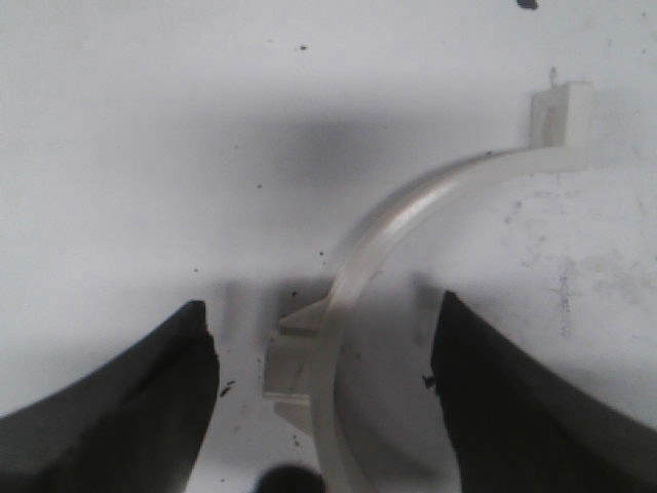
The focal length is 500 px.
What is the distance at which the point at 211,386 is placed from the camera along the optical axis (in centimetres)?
11.6

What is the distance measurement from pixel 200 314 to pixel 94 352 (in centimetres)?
5.0

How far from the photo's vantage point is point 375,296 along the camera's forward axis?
5.52 inches

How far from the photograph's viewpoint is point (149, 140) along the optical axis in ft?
0.458

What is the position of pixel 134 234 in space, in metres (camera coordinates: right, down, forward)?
(-0.054, 0.003, 0.141)

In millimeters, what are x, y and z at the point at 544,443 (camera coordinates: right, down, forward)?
(31, 32, 73)

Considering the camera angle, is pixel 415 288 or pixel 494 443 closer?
pixel 494 443

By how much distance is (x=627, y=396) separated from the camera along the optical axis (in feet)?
0.460

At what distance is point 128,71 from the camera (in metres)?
0.139

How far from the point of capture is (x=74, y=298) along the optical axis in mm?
142

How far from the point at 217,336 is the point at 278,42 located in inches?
3.26

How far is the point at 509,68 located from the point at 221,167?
0.273ft

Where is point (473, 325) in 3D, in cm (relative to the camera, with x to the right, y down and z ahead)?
(3.1, 2.2, 10.7)

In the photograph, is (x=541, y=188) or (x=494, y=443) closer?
(x=494, y=443)

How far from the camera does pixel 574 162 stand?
13.7cm

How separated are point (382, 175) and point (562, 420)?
0.081 metres

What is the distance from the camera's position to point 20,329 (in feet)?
0.466

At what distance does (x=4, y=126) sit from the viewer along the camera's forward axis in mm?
140

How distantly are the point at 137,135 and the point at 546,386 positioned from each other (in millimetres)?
117

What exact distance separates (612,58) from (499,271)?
65 millimetres

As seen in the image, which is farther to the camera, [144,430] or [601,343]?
[601,343]
